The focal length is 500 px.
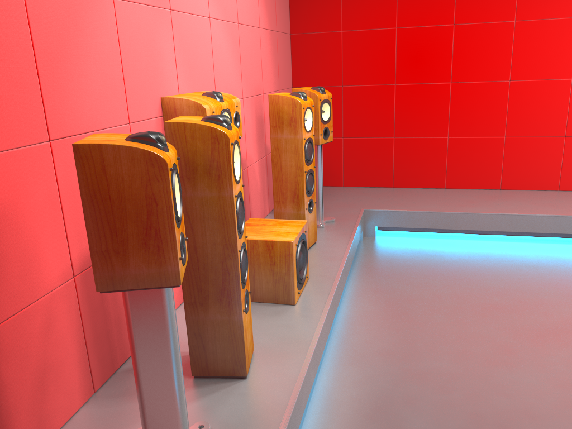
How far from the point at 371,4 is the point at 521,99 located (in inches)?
63.0

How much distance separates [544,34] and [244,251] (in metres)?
3.70

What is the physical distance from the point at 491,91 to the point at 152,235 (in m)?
4.03

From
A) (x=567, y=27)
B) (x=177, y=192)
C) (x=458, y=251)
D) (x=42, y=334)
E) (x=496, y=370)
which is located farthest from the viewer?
(x=567, y=27)

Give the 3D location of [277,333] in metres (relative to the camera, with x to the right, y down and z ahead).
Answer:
(-0.04, 0.56, 2.35)

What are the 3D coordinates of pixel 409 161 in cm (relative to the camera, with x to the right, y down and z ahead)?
(120, -52, 484)

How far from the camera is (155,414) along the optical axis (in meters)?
1.56

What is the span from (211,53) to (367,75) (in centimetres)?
216

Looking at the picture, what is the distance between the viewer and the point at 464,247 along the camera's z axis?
13.1ft

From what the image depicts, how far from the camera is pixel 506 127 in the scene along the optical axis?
4.53m

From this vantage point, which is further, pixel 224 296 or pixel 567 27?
pixel 567 27

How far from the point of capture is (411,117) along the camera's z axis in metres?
4.71

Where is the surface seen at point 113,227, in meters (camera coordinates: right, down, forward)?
(-0.45, 0.03, 1.30)

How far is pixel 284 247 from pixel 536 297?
5.68 ft

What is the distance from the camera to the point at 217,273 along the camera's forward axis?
74.2 inches

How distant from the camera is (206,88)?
2.91 meters

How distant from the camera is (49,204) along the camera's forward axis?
1.68 m

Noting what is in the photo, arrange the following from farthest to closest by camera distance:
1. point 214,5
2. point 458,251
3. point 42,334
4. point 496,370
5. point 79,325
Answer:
point 458,251, point 214,5, point 496,370, point 79,325, point 42,334

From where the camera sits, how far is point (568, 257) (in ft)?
12.2

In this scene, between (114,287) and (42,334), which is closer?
(114,287)

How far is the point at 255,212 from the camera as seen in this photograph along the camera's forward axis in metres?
3.89

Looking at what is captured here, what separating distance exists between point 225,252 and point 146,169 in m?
0.66
